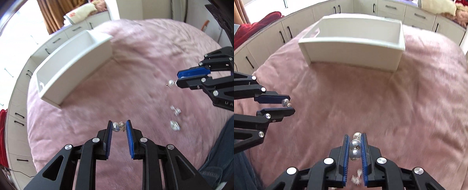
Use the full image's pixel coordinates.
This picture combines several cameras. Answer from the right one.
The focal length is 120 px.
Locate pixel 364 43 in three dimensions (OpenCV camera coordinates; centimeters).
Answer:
(3.2, -12.3, 26.6)

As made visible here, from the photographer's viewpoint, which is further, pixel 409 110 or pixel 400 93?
pixel 400 93

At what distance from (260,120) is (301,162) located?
15.1 centimetres

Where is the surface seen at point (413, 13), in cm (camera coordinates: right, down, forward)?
(67.9, -94.6, 99.3)

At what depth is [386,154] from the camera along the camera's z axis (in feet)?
0.669

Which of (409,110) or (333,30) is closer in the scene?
(409,110)

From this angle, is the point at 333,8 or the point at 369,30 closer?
the point at 369,30

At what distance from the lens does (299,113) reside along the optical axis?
0.915 feet

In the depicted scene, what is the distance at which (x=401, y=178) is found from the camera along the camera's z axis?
0.164 feet

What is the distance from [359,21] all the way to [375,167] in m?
0.434

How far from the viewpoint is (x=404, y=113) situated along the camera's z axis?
24.3cm

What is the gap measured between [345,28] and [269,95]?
1.228ft

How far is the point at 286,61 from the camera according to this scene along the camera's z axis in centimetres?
40.5

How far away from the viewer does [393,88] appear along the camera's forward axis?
29.0cm

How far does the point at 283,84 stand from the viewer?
1.115 feet

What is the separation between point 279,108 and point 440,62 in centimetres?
41.4

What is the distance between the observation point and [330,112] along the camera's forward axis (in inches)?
10.74
